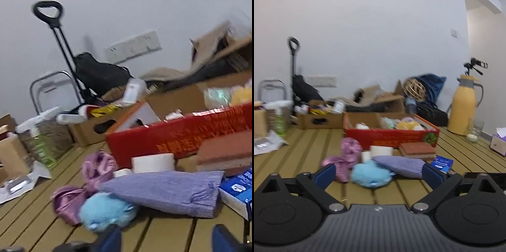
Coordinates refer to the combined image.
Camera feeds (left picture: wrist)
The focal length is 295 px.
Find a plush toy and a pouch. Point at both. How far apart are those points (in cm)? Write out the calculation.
Plush toy: at (105, 210), depth ≈ 34.5 cm
Pouch: at (167, 191), depth ≈ 33.0 cm
Difference across the image ≈ 7.8 cm
Depth difference = 34.5 − 33.0 = 1.5 cm
Total distance = √(difference across the image² + depth difference²) = √(7.8² + 1.5²) = 7.9 cm
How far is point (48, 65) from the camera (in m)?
1.35
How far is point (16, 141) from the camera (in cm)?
71.1
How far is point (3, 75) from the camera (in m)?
1.42
